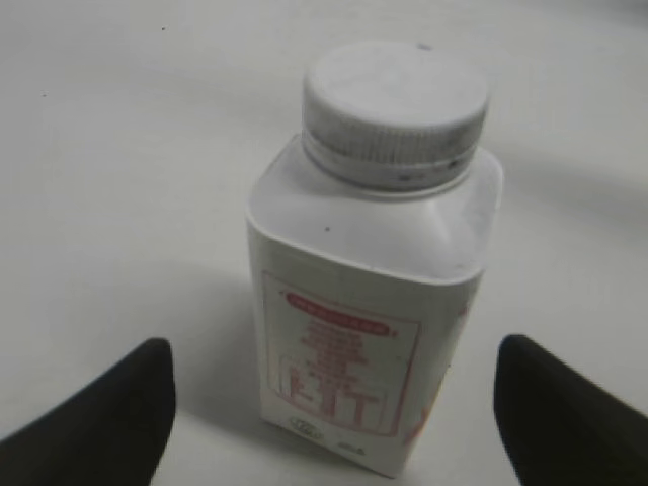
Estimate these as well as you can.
Roughly how far is the bottle seen at x=365, y=304 from the spot at pixel x=326, y=378 in the actual scene, in m? -> 0.035 m
Is the spot at pixel x=162, y=42 more in the foreground than the bottle seen at x=365, y=304? -> No
What is the distance between the camera and the spot at pixel x=185, y=466, in m? -> 0.158 m
0.1 m: is the spot at pixel x=630, y=230 farther than that from the camera? -> Yes
Measure the straight-line distance from the spot at pixel x=30, y=248 to the spot at pixel x=291, y=342. Measure in m. -> 0.150 m
hey which is further back, the spot at pixel x=30, y=248 or the spot at pixel x=326, y=378 -> The spot at pixel x=30, y=248
Give me the depth of the spot at pixel x=272, y=302. Measure in m. -> 0.121 m
What distance is the spot at pixel x=291, y=342 from the camera at, in m? -> 0.128 m
